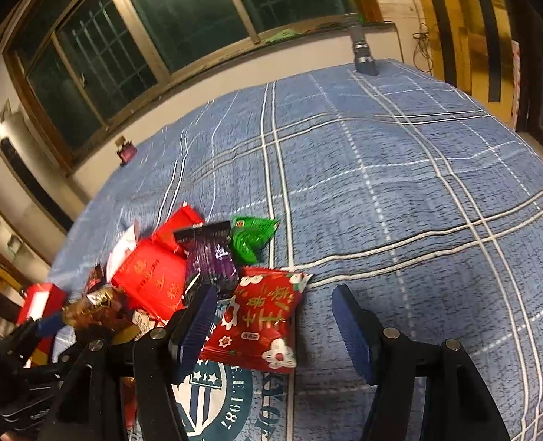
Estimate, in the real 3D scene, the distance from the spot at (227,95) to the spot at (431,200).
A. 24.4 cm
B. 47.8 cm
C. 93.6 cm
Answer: B
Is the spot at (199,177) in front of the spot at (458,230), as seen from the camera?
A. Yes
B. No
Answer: B
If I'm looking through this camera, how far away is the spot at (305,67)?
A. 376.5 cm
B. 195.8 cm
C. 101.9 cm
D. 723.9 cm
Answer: C
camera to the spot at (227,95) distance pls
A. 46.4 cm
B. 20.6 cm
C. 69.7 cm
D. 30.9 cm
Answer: A
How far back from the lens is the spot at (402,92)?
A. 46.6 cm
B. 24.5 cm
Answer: B
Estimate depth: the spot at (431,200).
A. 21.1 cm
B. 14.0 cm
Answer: B
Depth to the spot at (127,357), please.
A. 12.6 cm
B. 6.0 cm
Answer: B
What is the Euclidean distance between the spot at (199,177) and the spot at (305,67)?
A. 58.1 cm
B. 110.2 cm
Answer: B
